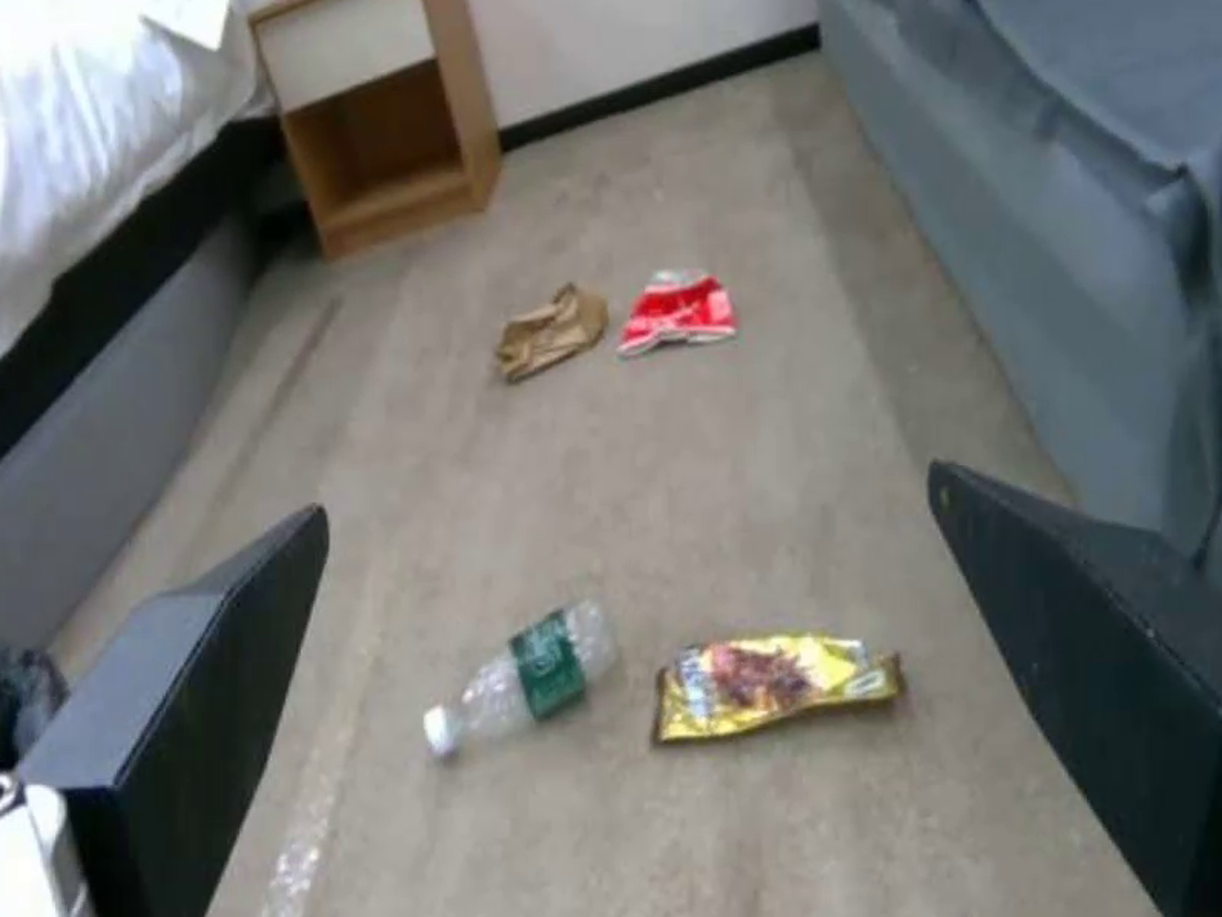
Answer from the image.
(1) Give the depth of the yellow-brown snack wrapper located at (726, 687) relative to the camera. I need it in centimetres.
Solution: 65.0cm.
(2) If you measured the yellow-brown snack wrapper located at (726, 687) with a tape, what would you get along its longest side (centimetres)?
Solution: 19.8cm.
